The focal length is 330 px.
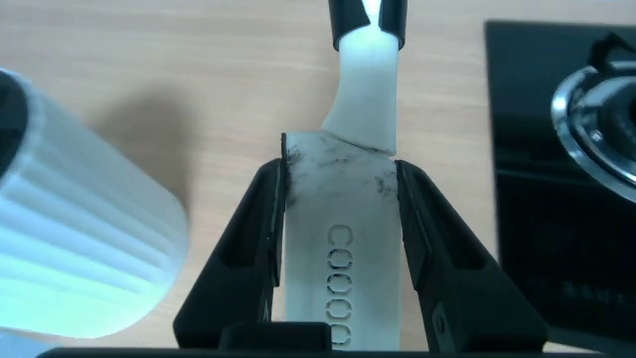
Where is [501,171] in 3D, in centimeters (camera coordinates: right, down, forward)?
(21.7, -0.7, 37.9)

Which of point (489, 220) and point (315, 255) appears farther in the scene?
point (489, 220)

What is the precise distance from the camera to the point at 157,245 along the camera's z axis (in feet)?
0.987

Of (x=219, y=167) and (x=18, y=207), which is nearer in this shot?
(x=18, y=207)

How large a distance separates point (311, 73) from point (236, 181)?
0.199m

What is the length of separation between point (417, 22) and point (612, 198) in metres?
0.344

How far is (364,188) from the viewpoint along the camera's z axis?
0.397 feet

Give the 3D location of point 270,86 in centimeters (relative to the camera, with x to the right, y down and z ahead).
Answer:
(-6.7, -13.7, 48.6)

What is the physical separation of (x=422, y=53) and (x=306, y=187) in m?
0.438

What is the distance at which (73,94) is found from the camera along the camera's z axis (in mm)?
524

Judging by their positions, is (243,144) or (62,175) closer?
(62,175)

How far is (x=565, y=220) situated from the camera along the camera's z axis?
1.131 feet

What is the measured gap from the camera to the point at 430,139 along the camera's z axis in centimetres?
41.8

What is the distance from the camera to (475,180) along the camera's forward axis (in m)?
0.390

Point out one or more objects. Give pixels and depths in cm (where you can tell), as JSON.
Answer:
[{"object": "holder", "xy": [70, 229], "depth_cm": 21.1}, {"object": "burner ring", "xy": [596, 100]}, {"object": "flat white blade", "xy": [343, 229], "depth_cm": 11.9}]

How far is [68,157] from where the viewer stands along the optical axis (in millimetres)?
207

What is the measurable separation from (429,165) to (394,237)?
1.001 feet

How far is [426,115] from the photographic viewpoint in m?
0.437
